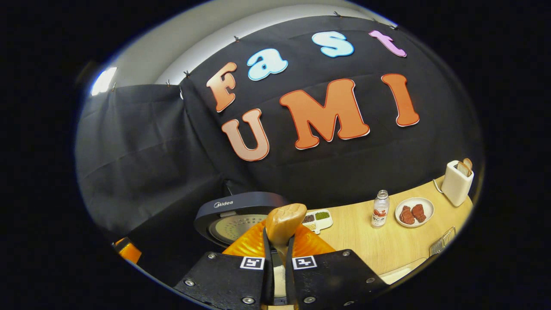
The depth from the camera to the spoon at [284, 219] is 9.5 cm.
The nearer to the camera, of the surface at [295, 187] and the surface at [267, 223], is the surface at [267, 223].
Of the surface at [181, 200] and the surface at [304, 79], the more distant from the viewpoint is the surface at [181, 200].
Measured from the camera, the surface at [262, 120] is 72.3 cm away.
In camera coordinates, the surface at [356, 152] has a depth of 57.2 cm.
